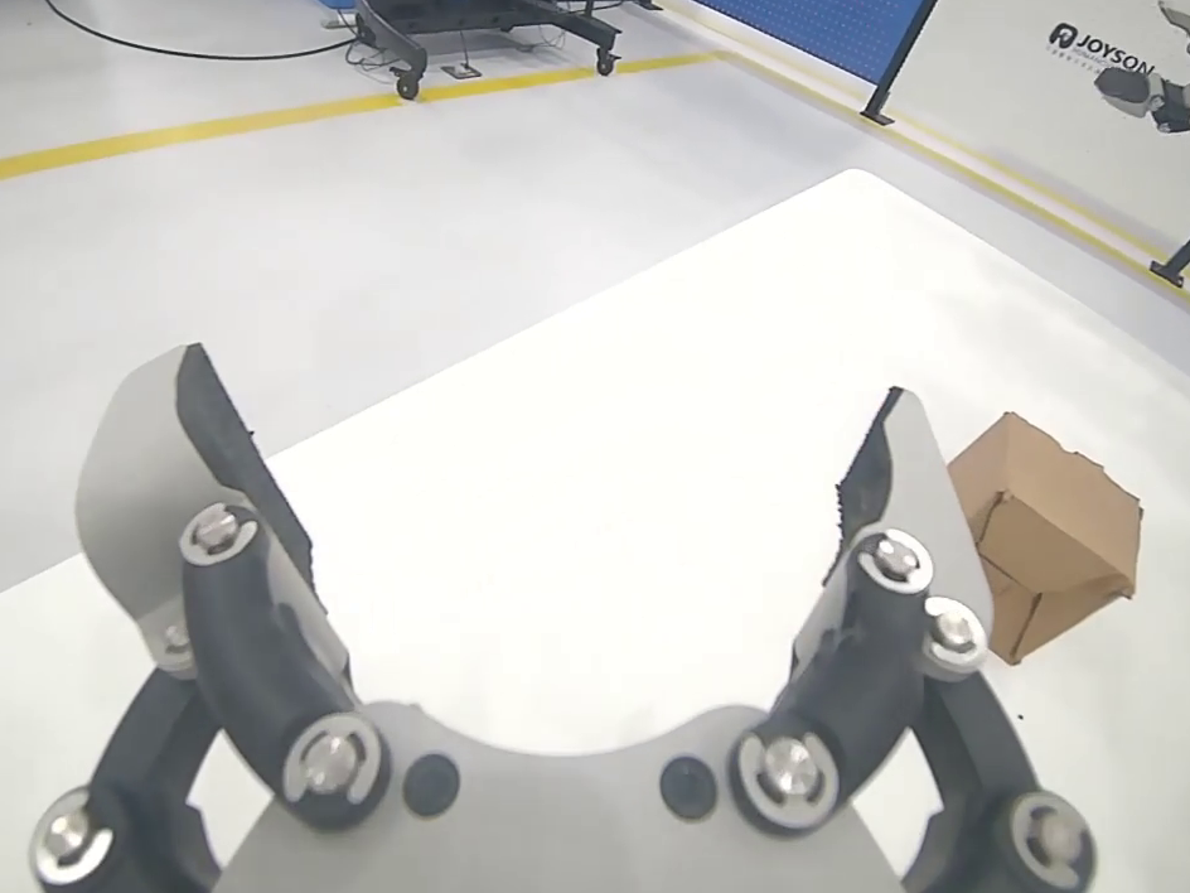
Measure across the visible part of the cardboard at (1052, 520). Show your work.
True size ≈ 10.4 cm
Endpoints: (1029, 423), (1077, 622)
Size in pixels = √((1077 − 1029)² + (622 − 423)²) = 205 px
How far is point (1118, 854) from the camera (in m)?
0.250
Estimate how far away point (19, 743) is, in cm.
17.7
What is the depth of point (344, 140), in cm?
174.6
